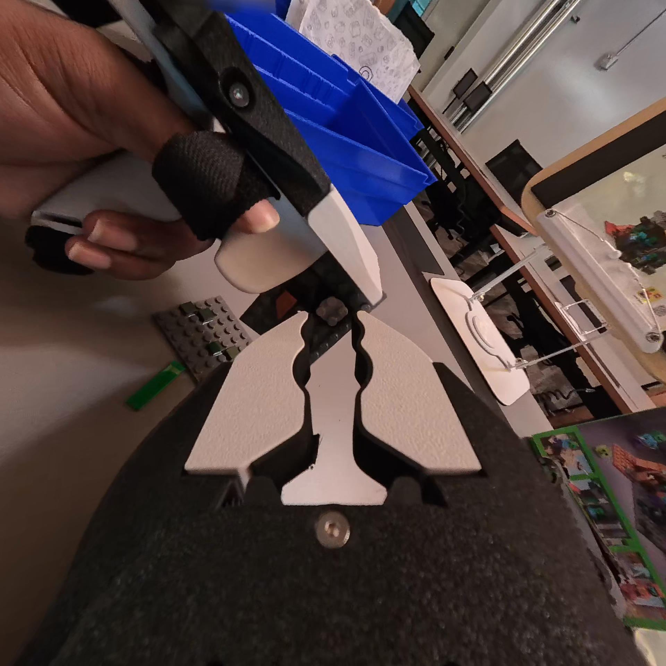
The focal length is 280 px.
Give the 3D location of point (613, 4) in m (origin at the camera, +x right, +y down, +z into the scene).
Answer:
(3.168, -3.709, 3.157)

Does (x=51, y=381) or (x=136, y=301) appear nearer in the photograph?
(x=51, y=381)

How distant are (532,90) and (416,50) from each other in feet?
5.72

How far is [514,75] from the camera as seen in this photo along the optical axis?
12.576ft

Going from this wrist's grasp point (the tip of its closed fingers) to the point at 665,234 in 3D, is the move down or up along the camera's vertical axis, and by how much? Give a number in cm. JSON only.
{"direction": "up", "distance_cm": 10.8}

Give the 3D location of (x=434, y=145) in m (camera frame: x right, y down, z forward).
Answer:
(0.649, -1.196, 1.780)

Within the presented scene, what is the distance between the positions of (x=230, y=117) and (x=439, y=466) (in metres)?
0.11

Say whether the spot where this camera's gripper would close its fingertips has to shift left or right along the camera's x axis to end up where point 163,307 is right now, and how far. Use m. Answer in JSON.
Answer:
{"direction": "left", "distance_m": 0.109}

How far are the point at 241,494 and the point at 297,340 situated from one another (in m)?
0.05

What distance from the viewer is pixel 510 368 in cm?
46.3

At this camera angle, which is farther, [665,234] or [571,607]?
[665,234]

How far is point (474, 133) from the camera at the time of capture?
4.24 metres

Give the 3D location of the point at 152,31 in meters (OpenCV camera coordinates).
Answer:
(-0.051, -0.084, 0.078)

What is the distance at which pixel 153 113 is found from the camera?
0.08 meters

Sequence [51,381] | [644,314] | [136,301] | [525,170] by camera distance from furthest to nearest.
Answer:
[525,170] → [644,314] → [136,301] → [51,381]

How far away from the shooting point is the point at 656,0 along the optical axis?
115.70 inches

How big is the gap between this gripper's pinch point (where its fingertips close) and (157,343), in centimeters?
10.9

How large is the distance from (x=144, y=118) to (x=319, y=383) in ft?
0.60

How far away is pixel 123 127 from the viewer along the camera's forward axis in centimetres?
8.5

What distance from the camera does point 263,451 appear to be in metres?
0.07

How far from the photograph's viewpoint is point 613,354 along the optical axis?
1533 mm

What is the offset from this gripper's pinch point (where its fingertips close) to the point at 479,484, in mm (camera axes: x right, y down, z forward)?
(32, 41, -84)

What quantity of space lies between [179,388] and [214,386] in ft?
0.32

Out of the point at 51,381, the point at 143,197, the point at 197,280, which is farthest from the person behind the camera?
the point at 197,280

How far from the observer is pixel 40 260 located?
121 mm

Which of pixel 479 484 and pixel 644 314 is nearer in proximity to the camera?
pixel 479 484

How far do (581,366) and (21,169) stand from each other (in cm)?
240.7
